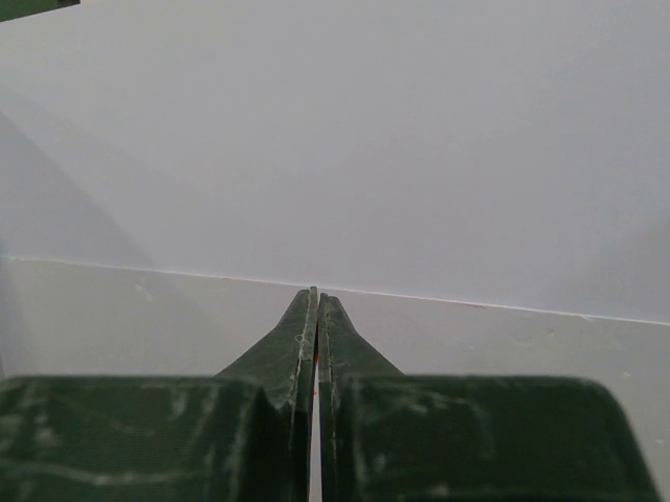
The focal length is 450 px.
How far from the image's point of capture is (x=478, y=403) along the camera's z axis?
1.33 inches

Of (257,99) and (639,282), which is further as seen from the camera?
(257,99)

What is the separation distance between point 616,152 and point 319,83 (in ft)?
0.923

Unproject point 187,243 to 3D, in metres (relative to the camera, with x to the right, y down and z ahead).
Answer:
(-0.187, -0.010, 0.571)

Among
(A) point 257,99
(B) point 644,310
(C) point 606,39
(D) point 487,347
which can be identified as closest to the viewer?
(C) point 606,39

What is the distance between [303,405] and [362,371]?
0.048ft

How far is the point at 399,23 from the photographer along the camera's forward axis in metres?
0.429

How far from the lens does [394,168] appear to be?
1.492 ft

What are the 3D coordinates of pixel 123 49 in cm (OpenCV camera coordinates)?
(-26.6, -25.2, 55.7)

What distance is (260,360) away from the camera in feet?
0.290

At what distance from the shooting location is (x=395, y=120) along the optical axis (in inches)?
17.56

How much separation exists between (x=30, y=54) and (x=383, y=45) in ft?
1.675

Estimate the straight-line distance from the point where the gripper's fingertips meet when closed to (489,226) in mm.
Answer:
322

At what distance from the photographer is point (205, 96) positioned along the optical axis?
52.4cm

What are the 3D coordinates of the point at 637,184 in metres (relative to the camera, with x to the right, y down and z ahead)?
(0.251, -0.055, 0.379)

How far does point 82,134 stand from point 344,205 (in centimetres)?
39.2

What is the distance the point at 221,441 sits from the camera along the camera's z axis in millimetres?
32

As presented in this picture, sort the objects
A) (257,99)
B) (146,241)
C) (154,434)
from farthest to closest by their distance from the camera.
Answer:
(146,241) → (257,99) → (154,434)

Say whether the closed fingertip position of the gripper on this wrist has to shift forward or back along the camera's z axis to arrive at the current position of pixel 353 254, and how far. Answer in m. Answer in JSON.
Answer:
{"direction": "forward", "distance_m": 0.339}

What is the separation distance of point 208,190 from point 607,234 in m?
0.421

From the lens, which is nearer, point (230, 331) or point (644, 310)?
point (644, 310)

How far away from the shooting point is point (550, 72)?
38.9 centimetres

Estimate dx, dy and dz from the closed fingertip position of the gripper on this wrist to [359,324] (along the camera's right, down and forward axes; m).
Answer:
(0.033, 0.064, 0.350)

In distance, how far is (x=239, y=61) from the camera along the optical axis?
50.0cm

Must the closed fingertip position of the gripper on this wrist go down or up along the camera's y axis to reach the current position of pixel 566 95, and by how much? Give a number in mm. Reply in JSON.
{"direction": "up", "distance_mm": 150}

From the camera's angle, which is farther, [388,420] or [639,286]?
[639,286]

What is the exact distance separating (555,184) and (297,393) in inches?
15.57
